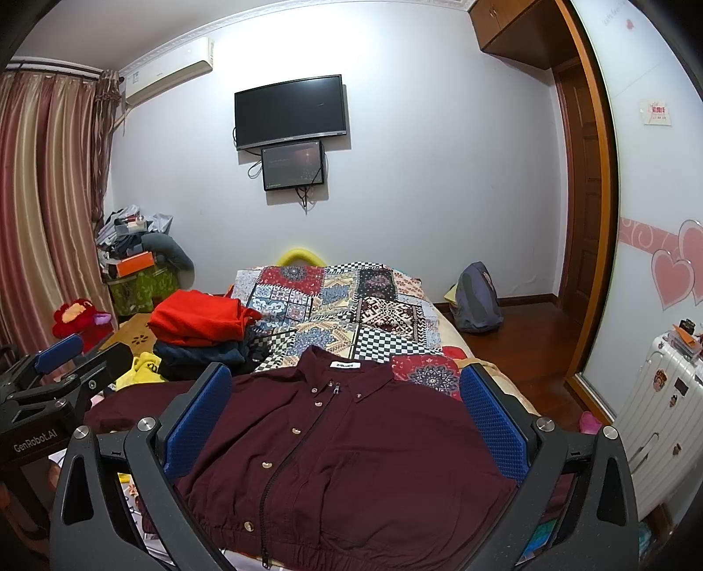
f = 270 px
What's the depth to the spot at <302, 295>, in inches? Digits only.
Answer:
38.7
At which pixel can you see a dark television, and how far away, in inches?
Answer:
<290, 112>, 56.1 inches
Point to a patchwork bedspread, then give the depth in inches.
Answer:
<347, 303>, 35.7 inches
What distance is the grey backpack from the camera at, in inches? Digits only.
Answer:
62.9
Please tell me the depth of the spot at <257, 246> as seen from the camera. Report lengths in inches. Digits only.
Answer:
71.2
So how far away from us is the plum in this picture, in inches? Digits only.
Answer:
not in view
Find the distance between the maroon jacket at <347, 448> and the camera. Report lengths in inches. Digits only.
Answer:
12.9
